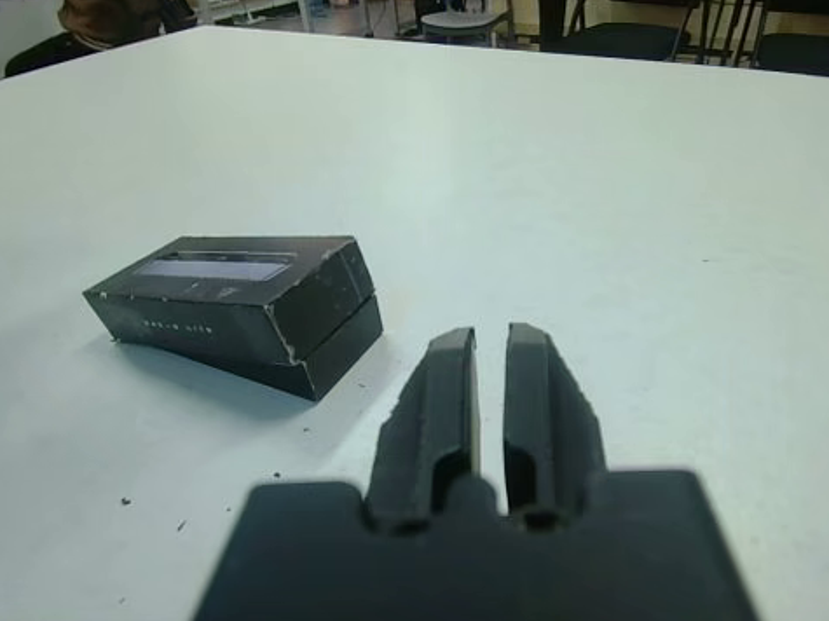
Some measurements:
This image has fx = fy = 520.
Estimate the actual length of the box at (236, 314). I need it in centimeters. Best guess, 12.1 centimeters.
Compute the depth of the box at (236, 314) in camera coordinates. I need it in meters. The camera is 0.180 meters from the box at (236, 314).
